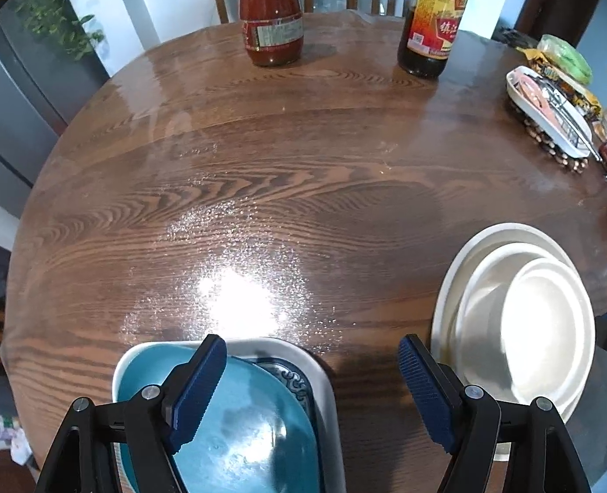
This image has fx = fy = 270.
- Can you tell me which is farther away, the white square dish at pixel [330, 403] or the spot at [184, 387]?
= white square dish at pixel [330, 403]
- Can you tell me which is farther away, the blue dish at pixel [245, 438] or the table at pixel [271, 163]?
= table
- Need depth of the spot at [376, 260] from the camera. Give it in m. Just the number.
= 0.18
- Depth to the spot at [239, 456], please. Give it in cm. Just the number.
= 12
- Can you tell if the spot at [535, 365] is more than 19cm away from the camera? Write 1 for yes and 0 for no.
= 0
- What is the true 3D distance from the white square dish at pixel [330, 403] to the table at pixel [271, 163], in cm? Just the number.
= 18
